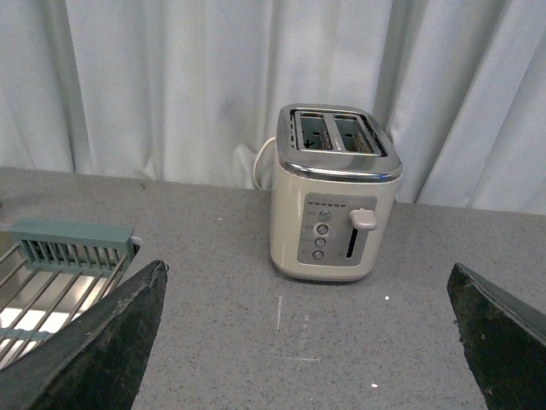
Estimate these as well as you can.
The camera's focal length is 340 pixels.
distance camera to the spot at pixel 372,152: 17.3 inches
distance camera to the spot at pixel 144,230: 22.1 inches
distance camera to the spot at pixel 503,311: 3.0 inches
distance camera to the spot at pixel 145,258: 20.0 inches
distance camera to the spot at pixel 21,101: 23.7 inches
